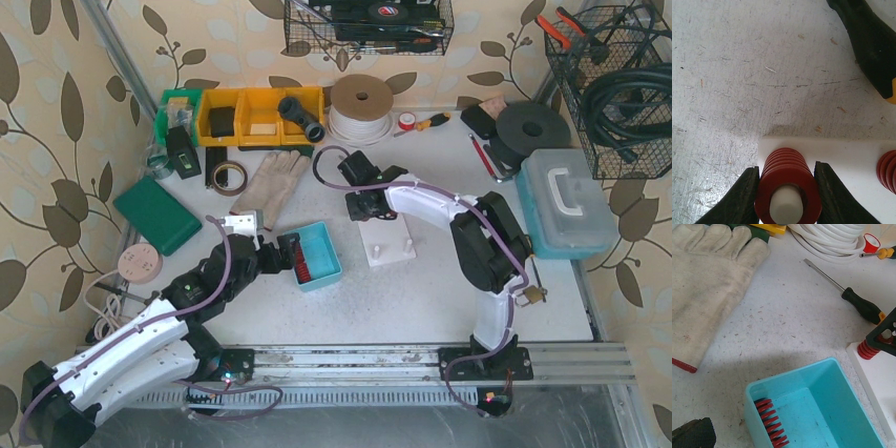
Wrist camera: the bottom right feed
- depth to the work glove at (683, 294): 26.3 cm.
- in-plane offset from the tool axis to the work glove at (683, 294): Left: 16.4 cm and up: 2.9 cm.
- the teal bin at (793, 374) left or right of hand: Left.
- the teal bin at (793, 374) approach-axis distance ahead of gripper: 11.9 cm.
